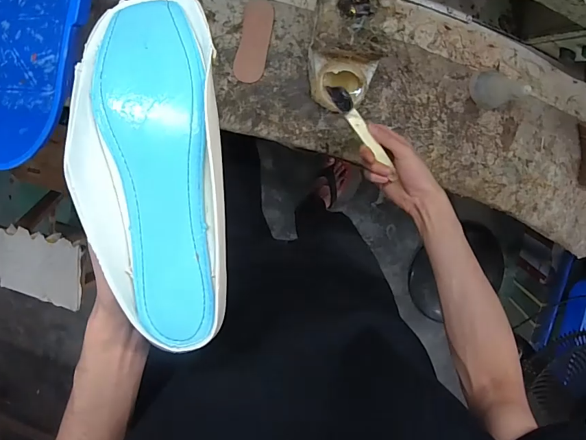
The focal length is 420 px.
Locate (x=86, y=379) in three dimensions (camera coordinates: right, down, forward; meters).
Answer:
(-0.172, 0.132, 0.305)

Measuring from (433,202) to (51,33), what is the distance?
696 millimetres

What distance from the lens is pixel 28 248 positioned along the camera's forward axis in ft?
3.403

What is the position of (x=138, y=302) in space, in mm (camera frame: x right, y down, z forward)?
(-102, 54, 265)

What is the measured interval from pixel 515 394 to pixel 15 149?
0.746 meters

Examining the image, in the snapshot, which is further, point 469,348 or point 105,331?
point 469,348

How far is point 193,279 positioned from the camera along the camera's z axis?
0.264 metres

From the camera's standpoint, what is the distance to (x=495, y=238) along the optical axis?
4.865 ft

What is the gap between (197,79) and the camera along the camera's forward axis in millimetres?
253

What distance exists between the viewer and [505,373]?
400 millimetres

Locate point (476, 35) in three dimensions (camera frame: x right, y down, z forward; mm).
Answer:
(322, -322, 637)

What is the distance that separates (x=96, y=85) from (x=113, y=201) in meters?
0.079

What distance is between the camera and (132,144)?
0.815 ft

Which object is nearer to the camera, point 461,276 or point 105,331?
point 105,331

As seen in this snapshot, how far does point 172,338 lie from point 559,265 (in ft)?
4.488

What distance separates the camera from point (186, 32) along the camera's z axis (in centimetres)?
25.9

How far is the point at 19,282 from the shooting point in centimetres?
104.8

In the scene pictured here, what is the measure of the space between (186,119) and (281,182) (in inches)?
45.00

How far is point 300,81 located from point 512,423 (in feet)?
1.865

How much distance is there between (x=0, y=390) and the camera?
1.558 m
